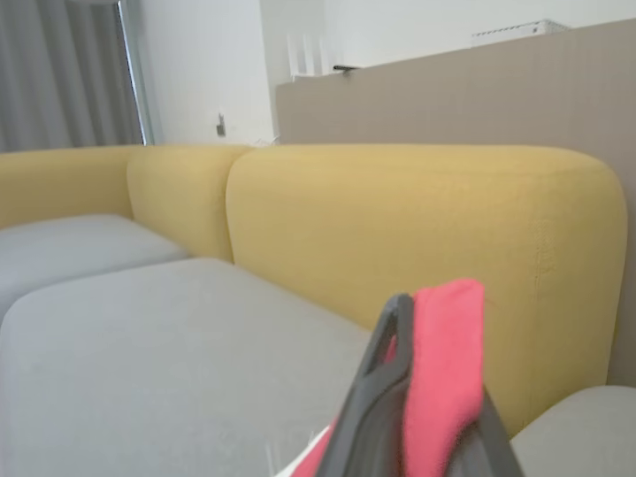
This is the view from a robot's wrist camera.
Question: i need the depth for the spot at pixel (609,5)
[cm] A rough figure will do.
Answer: The camera sees the spot at pixel (609,5) at a depth of 87 centimeters.

Question: Estimate the real-world distance between the yellow backrest at pixel (422,219) and the spot at pixel (593,418). [cm] A rough figure will do.
Answer: From the yellow backrest at pixel (422,219) to the spot at pixel (593,418) it is 40 centimeters.

Question: how far is the spot at pixel (359,27) from the spot at pixel (609,5) in real life
[cm] A rough figure will do.
Answer: The estimated distance from the spot at pixel (359,27) to the spot at pixel (609,5) is 91 centimeters.

Question: I want to know how far the yellow backrest at pixel (422,219) is from the camera. [cm] A rough figure will do.
Answer: Measured from the camera, the yellow backrest at pixel (422,219) is 72 centimeters away.

Question: What's the 3D distance the spot at pixel (17,188) to the spot at pixel (303,225), in cm? A rough figure will do.
Answer: The distance separating the spot at pixel (17,188) and the spot at pixel (303,225) is roughly 181 centimeters.

Question: What's farther from the viewpoint: the spot at pixel (17,188) or the spot at pixel (593,418)?
Answer: Seen from the camera, of the spot at pixel (17,188) and the spot at pixel (593,418) the further one is the spot at pixel (17,188).

Question: What distance is there between the spot at pixel (201,310) and the spot at pixel (129,157), in cm? A rough figure will do.
Answer: The actual distance between the spot at pixel (201,310) and the spot at pixel (129,157) is close to 175 centimeters.

Question: Which of the spot at pixel (303,225) and the spot at pixel (359,27) is at the front, depth-wise?
Answer: Between the spot at pixel (303,225) and the spot at pixel (359,27), the lens is nearest to the spot at pixel (303,225).

